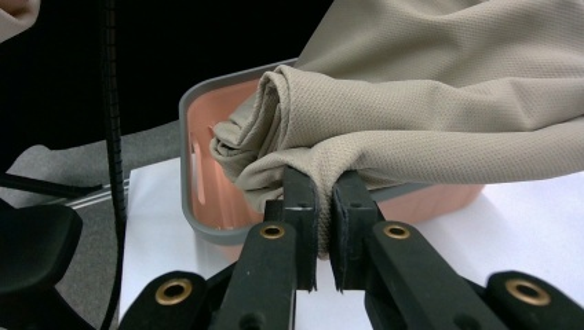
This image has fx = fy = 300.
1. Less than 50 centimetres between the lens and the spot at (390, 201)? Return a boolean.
True
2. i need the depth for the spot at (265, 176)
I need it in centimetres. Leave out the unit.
12.1
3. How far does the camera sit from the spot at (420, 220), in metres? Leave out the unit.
0.269
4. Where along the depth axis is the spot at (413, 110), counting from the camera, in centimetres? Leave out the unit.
10.9
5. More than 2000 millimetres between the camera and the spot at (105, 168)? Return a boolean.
False
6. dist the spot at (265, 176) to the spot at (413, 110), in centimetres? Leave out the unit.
6.2
